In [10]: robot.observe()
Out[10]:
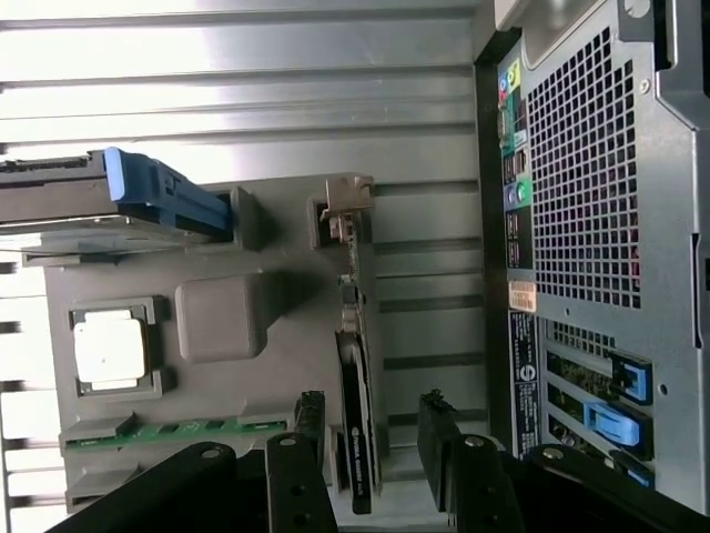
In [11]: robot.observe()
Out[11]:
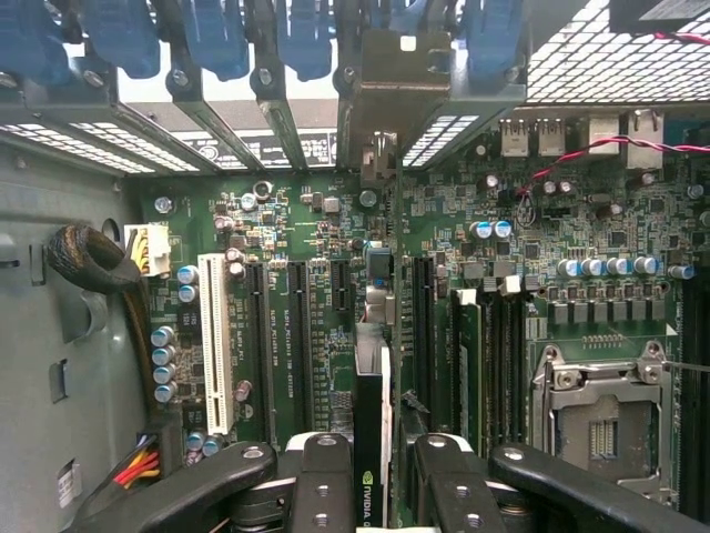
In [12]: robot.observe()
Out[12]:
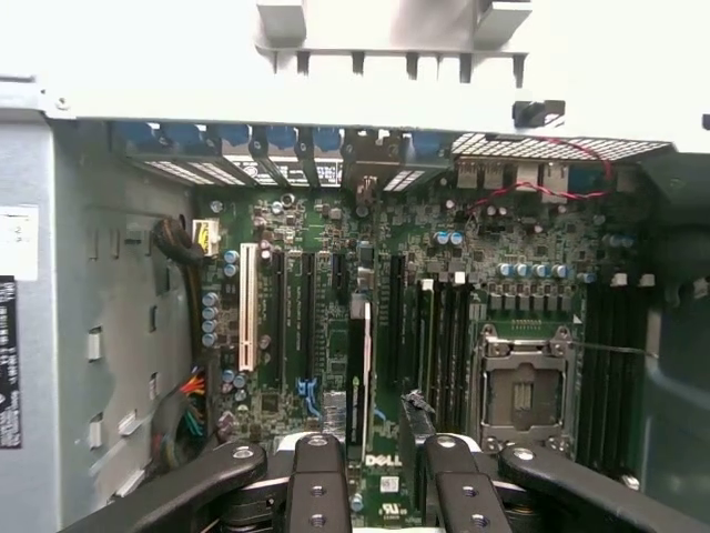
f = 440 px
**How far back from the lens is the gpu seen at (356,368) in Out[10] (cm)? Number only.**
21.8

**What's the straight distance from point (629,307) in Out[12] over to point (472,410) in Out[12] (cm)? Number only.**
13.6

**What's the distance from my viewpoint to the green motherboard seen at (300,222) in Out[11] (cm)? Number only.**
21.7

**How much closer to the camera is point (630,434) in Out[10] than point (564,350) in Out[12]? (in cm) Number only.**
14.7

